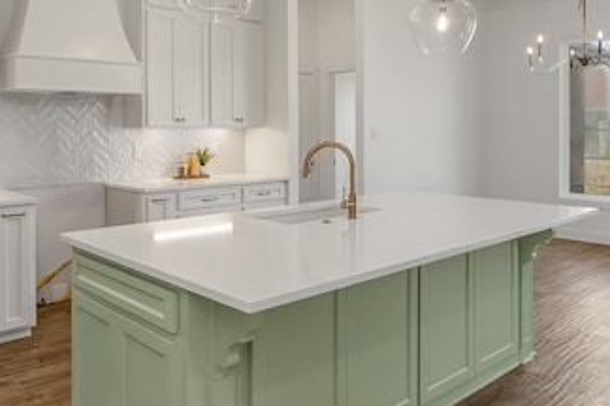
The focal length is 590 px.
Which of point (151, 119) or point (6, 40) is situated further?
point (151, 119)

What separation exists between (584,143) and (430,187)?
6.41ft

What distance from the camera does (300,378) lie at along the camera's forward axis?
219 cm

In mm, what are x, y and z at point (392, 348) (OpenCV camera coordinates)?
(360, 595, 2566)

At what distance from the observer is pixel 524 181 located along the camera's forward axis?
295 inches

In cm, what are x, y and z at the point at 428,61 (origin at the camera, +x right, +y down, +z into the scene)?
(143, -167, 677)

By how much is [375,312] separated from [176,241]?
851 mm

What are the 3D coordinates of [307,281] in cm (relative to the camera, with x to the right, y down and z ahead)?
(0, 22, 174)

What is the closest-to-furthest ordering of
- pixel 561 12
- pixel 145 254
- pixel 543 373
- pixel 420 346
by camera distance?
pixel 145 254, pixel 420 346, pixel 543 373, pixel 561 12

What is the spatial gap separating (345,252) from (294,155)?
320 cm

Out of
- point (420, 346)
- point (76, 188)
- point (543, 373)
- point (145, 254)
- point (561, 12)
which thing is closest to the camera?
point (145, 254)

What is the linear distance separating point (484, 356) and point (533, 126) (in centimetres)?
492

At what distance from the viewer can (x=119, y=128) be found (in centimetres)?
466

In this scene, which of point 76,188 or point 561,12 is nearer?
point 76,188

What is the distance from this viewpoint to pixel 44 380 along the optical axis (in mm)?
3187

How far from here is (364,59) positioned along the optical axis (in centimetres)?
593

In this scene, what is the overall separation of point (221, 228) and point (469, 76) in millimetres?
5696

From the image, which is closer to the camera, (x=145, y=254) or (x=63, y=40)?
(x=145, y=254)

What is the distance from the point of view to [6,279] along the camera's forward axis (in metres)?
3.59

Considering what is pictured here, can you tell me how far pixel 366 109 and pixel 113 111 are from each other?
8.40 feet

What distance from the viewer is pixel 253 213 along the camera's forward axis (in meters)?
2.93

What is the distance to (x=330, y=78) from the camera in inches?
271

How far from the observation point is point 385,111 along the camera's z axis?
6217mm
